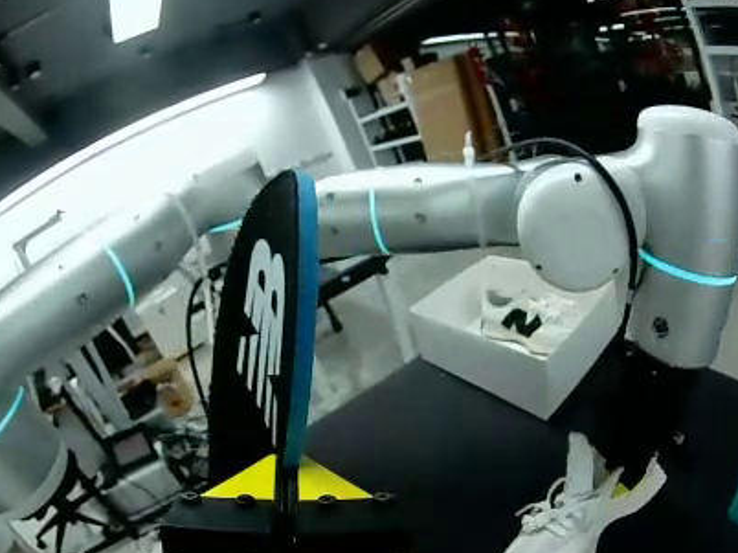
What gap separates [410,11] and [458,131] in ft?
6.559

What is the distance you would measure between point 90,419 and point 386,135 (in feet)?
15.734

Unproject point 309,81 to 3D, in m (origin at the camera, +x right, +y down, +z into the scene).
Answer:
(-0.709, -2.745, 4.938)

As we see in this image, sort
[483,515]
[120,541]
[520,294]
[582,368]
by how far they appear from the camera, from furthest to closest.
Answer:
[120,541] > [520,294] > [582,368] > [483,515]

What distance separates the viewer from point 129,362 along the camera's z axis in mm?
3672

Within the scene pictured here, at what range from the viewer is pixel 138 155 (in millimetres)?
4004

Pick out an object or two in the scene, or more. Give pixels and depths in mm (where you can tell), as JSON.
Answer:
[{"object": "shoe", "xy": [579, 520], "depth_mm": 313}, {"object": "insole", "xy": [270, 329]}]

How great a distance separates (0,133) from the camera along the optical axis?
2854 millimetres

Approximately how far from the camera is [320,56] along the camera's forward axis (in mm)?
4905

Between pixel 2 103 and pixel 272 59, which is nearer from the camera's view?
pixel 2 103

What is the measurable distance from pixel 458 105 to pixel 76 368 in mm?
3577

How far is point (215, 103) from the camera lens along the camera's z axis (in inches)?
172.73

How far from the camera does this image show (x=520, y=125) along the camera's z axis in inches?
129.97

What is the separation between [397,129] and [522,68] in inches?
85.26

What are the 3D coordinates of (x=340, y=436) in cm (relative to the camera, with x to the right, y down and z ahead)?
(-5.2, 33.4, 76.9)

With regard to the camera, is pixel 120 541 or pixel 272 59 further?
pixel 272 59

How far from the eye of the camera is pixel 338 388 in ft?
7.615

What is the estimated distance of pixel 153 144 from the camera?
4075mm
